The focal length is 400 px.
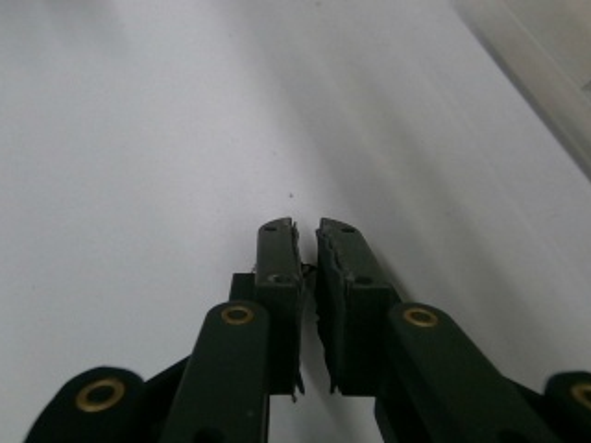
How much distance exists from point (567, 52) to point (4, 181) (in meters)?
0.19

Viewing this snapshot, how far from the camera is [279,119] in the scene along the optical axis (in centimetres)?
12.9

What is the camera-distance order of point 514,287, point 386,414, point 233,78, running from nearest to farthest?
point 386,414, point 514,287, point 233,78

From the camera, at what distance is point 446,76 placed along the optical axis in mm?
133

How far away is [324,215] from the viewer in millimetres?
119

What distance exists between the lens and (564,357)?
0.349ft

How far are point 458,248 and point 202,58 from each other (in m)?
0.10

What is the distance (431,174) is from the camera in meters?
0.12

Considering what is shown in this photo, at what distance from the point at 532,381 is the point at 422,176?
60 millimetres

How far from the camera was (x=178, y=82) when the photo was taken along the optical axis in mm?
134

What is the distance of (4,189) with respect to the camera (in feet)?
0.40

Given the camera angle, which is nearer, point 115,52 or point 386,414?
point 386,414

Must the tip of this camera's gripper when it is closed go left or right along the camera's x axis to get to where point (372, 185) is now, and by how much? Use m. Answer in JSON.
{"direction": "right", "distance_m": 0.022}

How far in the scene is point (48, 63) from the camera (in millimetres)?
137

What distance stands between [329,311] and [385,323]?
1.4 cm

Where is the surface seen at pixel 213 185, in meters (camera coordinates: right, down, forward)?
(-0.025, -0.011, 0.122)

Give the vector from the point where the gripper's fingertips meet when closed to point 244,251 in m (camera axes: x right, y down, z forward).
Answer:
(-0.015, 0.002, 0.002)

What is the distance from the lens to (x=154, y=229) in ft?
0.39

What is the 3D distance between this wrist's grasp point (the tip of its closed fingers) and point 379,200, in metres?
0.03

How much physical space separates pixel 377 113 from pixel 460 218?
41 millimetres

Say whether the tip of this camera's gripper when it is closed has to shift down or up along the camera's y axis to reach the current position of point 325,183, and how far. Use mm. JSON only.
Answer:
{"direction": "up", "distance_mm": 18}

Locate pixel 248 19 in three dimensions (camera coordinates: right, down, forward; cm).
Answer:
(-1.7, -7.2, 14.2)

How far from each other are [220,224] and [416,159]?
0.203ft

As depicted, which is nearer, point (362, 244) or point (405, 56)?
point (362, 244)

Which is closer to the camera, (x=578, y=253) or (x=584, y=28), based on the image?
(x=578, y=253)

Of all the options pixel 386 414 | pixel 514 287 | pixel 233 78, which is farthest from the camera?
pixel 233 78

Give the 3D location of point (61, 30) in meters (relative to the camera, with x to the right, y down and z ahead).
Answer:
(-0.086, -0.071, 0.141)
